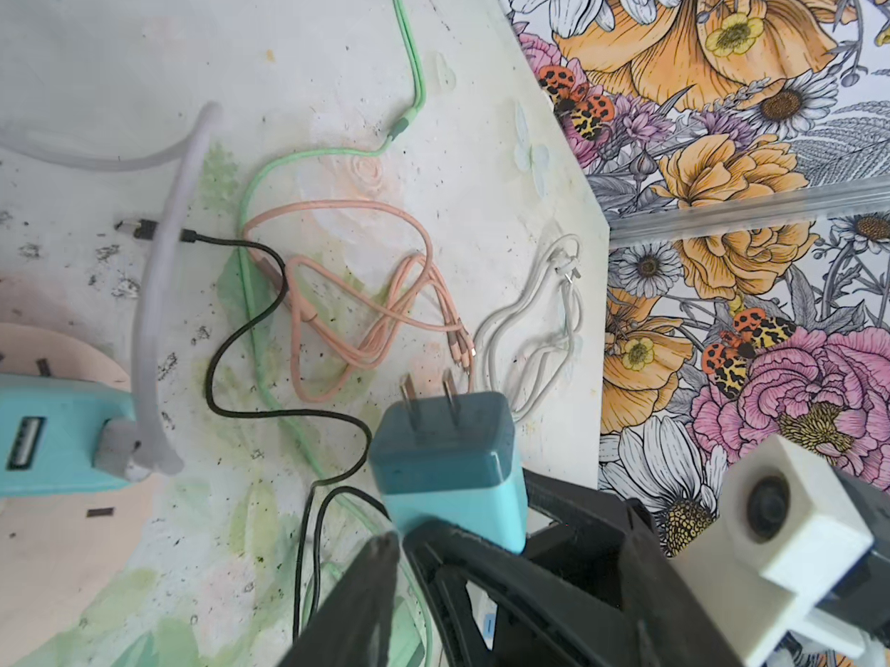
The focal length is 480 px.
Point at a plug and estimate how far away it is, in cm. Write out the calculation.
Position in the image: (445, 453)
Edges: (371, 446), (521, 469)
Apparent size = sqrt((521 - 371)**2 + (469 - 446)**2) = 152 px
True size ~ 4.4 cm
Distance from the camera = focal length * true size / apparent size = 480 * 4.4 / 152 = 13.9 cm
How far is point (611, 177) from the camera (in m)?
0.877
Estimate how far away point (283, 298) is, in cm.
26.5
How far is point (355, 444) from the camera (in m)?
0.315
